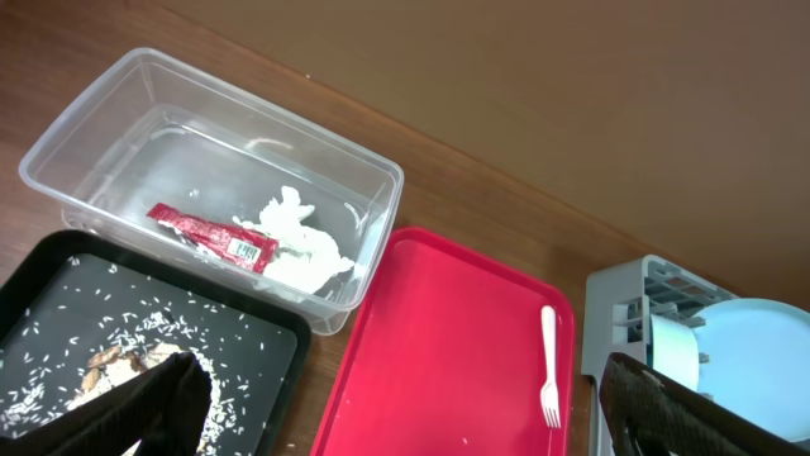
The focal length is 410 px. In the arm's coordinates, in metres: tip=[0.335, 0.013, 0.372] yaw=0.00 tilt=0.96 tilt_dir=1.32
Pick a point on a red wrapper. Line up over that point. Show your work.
Red wrapper: at (243, 246)
Spot straight below the gripper: (278, 416)
Error right in the picture: about -0.062 m
Error up in the picture: about 0.166 m
Picture right, in the arm's axes = (cos(yaw), sin(yaw)) = (cos(0.00), sin(0.00)) = (1.000, 0.000)
Picture up, in the arm's axes = (-sin(yaw), cos(yaw)) = (0.000, 1.000)
Move = error right * picture right + error up * picture up = -0.062 * (1.000, 0.000) + 0.166 * (0.000, 1.000) = (-0.062, 0.166) m
New position = tip + move = (0.335, 0.013) + (-0.062, 0.166) = (0.273, 0.179) m
Length of the move = sqrt((-0.062)^2 + 0.166^2) = 0.177 m
Already lined up (within 0.02 m)? 0.177 >= 0.02, so no
